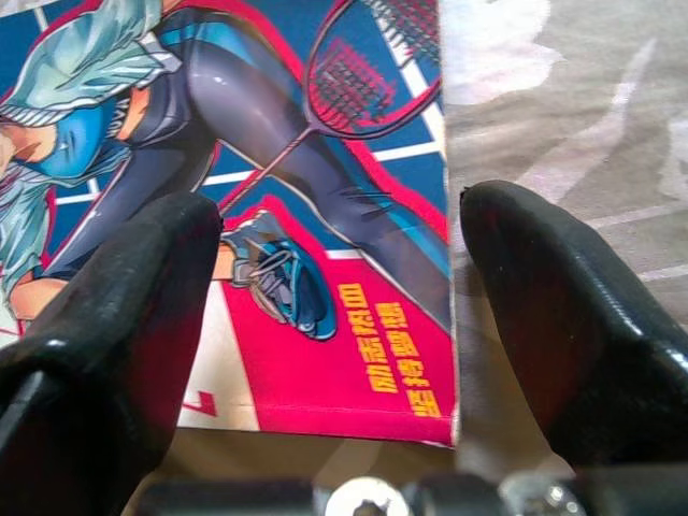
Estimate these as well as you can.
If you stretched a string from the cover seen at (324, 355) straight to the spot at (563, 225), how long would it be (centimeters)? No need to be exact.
about 6 centimeters
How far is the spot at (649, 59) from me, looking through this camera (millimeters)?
about 104 millimeters
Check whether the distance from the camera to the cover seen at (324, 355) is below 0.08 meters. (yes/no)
no
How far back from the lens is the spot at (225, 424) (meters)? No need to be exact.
about 0.11 meters
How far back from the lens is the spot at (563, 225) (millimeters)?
about 70 millimeters
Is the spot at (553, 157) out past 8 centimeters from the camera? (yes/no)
yes
